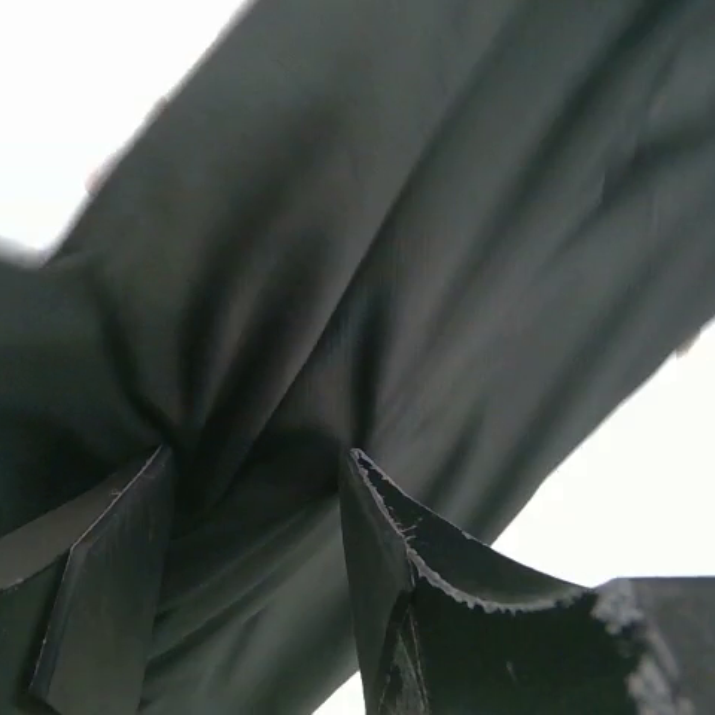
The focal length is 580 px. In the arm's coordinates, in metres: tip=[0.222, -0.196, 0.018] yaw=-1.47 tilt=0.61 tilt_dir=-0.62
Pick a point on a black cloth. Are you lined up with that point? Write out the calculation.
Black cloth: pixel (414, 231)
Where the gripper would land, going straight down: (243, 443)
Error right in the picture ≈ 0.052 m
Error up in the picture ≈ 0.052 m
Picture right, in the arm's axes = (cos(yaw), sin(yaw)) = (cos(-1.47), sin(-1.47)) = (0.101, -0.995)
Picture up, in the arm's axes = (-sin(yaw), cos(yaw)) = (0.995, 0.101)
Move = error right × picture right + error up × picture up = 0.052 × (0.101, -0.995) + 0.052 × (0.995, 0.101) = (0.057, -0.046) m
Target = tip + move = (0.222, -0.196) + (0.057, -0.046) = (0.279, -0.242) m
Distance to move = √(0.057² + (-0.046)²) = 0.073 m
Lined up (within 0.02 m)? 0.073 ≥ 0.02, so no
